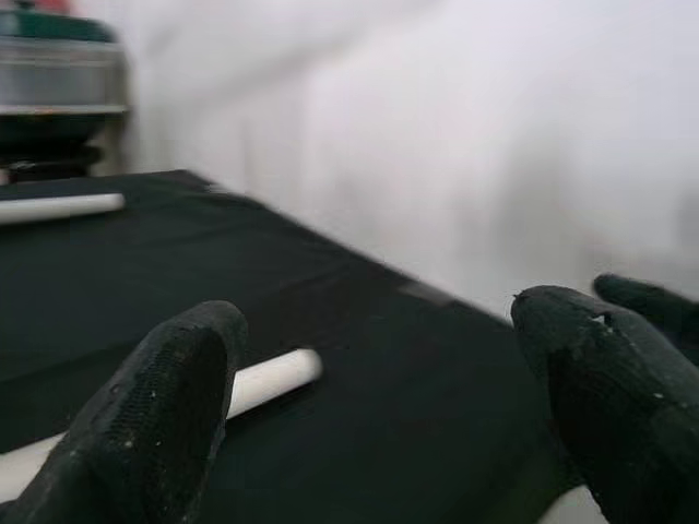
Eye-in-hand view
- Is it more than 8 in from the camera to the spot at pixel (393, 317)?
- Yep.
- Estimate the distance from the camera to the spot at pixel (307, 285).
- About 21.3 in.
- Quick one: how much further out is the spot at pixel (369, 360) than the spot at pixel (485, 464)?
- About 3.8 in.
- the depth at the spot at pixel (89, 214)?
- About 27.8 in.
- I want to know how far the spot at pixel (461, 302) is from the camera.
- About 20.9 in.
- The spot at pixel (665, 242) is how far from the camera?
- About 14.8 in.
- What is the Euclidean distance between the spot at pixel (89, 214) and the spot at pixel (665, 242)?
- About 29.9 in.
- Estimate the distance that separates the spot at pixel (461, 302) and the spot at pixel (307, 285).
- About 7.2 in.
